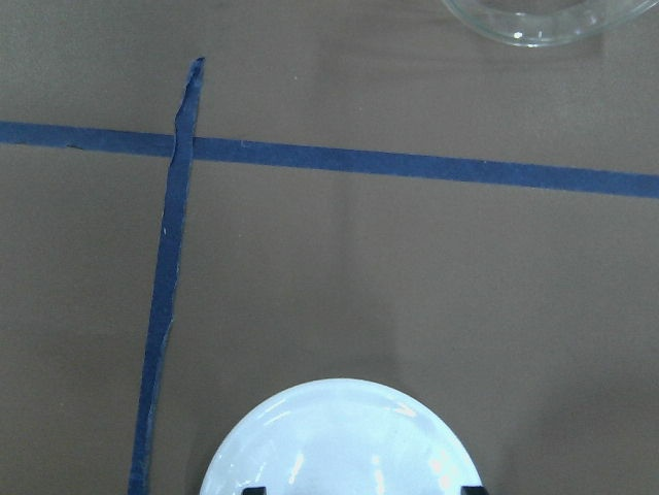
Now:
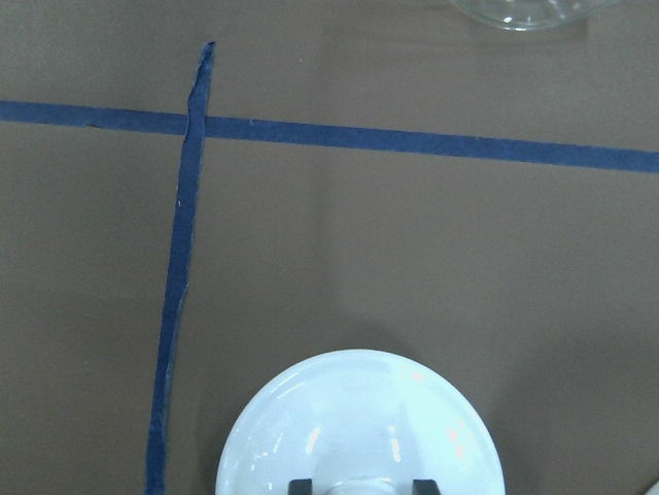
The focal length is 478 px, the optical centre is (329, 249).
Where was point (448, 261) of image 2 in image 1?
[454, 295]
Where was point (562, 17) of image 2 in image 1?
[577, 32]
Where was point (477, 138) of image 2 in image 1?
[485, 162]
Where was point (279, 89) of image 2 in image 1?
[273, 108]
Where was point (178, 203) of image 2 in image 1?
[163, 231]
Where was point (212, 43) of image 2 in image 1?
[202, 59]
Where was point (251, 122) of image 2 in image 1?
[243, 143]
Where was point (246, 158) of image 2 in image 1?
[237, 182]
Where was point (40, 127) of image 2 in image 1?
[17, 148]
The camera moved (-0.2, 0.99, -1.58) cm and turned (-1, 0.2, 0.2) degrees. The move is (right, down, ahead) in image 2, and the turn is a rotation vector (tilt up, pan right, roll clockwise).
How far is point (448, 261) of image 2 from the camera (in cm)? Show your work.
In image 1: (454, 295)
Lens distortion: small
Corrected for the turn = (454, 295) rotated by (1, -0.2, -0.2) degrees = (452, 286)
Parallax in y = 286 − 261 = 25 px
Pixels from centre = 286 − 249 = 37 px
Depth = (focal length × move down − pixels from centre × move ahead) ÷ parallax = (478 × 0.99 − 37 × (-1.58)) ÷ 25 = (473.22 − (-58.46)) ÷ 25 = 531.68 ÷ 25 = 21.3 cm
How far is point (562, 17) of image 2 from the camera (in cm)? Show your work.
In image 1: (577, 32)
Lens distortion: small
Corrected for the turn = (577, 32) rotated by (1, -0.2, -0.2) degrees = (576, 21)
Parallax in x = 576 − 562 = 14 px
Pixels from centre = 576 − 329 = 247 px
Depth = (focal length × move right − pixels from centre × move ahead) ÷ parallax = (478 × (-0.2) − 247 × (-1.58)) ÷ 14 = (-95.6 − (-390.26)) ÷ 14 = 294.66 ÷ 14 = 21.0 cm
